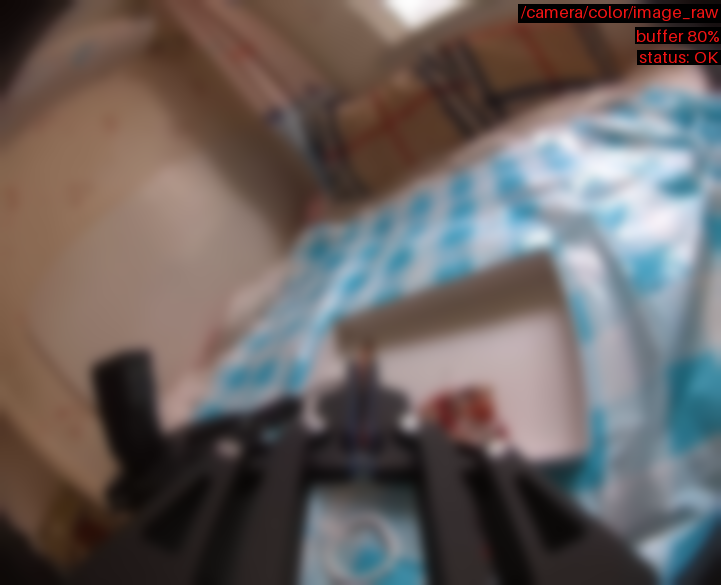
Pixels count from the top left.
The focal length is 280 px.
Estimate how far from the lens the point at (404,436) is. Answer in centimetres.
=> 7.4 cm
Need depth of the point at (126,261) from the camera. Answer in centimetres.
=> 65.1 cm
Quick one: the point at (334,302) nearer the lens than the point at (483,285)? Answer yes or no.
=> no
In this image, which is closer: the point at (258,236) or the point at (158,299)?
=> the point at (158,299)
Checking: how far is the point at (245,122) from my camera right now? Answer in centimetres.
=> 109.6 cm
